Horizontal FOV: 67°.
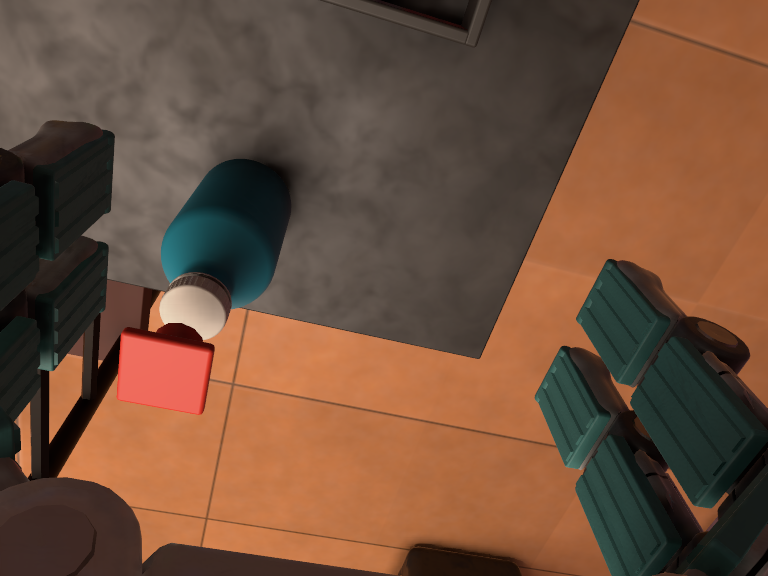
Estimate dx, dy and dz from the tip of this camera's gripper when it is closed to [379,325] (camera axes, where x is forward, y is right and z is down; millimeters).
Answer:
(315, 4, 32)

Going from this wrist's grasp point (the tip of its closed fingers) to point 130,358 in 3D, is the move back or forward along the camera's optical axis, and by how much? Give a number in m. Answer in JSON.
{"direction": "forward", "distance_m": 0.082}

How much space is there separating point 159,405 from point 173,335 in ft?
0.098

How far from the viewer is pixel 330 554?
75.56 inches

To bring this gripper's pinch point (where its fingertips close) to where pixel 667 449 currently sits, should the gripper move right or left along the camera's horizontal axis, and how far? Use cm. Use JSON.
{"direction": "right", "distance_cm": 6.2}

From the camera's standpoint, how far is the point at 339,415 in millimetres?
1623

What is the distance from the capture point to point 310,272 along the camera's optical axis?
43.8cm

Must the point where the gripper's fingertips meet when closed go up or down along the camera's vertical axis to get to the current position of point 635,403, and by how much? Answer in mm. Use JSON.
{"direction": "down", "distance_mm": 26}

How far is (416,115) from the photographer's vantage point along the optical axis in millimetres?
383

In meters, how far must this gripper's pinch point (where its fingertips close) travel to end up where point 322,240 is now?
0.281

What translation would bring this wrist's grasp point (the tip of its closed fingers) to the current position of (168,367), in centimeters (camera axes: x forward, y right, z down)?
(8.5, -7.9, 3.4)

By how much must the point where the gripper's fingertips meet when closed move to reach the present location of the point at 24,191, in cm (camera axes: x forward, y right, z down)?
(-5.4, -5.2, -1.4)

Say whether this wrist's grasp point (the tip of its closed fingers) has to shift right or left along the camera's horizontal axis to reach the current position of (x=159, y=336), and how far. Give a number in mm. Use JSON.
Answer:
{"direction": "left", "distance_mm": 81}

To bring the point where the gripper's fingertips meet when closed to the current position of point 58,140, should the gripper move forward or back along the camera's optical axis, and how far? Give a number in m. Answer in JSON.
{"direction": "back", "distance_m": 0.036}

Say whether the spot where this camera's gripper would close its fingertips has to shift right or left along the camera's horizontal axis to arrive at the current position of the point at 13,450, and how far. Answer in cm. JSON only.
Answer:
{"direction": "left", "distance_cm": 3.0}

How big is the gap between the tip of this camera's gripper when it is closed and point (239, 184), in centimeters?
22.2

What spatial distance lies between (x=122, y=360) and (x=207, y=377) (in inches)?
1.32

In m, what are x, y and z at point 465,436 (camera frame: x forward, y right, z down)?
(1.678, 0.236, 0.431)

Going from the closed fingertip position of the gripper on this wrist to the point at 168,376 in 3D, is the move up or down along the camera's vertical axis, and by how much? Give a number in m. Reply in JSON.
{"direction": "down", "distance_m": 0.038}

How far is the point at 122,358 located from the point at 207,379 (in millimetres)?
34
